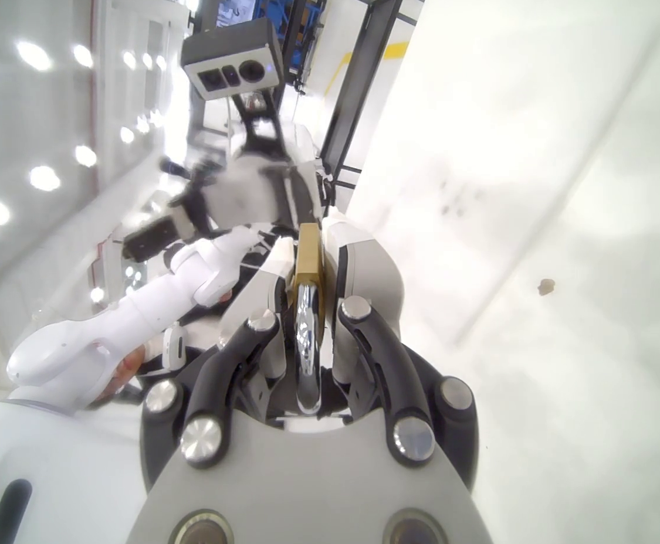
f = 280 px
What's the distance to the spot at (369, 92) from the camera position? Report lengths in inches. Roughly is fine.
47
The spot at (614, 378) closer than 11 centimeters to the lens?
No
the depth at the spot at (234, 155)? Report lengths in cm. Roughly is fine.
26
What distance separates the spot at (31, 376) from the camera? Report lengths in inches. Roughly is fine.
14
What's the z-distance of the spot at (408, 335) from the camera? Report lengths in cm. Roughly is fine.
37
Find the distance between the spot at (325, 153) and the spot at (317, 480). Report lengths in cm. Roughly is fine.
157
